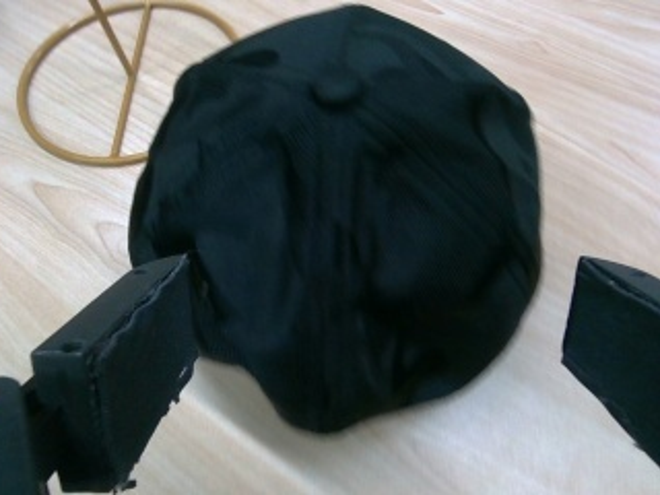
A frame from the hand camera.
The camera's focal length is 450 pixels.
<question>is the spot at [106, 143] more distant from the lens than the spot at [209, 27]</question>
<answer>No</answer>
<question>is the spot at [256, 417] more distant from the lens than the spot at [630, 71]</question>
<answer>No</answer>
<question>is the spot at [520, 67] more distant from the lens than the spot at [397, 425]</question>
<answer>Yes</answer>
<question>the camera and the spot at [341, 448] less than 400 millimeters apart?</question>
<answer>Yes</answer>
